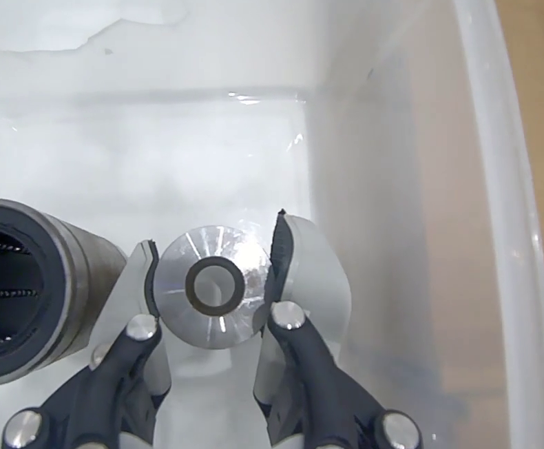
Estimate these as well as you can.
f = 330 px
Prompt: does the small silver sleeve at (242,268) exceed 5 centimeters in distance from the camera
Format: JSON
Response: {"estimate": true}

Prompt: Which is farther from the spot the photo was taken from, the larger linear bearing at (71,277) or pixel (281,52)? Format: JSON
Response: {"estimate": "pixel (281,52)"}

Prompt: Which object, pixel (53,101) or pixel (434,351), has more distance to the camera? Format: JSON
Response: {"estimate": "pixel (53,101)"}

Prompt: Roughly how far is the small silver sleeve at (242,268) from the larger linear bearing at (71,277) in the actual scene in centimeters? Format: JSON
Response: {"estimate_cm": 5.0}

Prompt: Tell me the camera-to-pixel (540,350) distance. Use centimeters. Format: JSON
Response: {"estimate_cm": 6.6}

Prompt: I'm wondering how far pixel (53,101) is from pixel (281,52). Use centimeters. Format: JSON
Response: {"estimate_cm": 11.7}

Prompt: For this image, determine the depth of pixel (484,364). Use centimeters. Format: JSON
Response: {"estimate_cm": 7.4}

